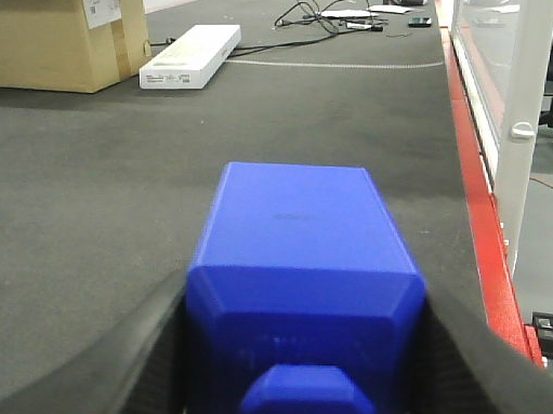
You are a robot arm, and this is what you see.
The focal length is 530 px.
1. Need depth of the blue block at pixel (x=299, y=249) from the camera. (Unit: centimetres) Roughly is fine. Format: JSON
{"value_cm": 11}
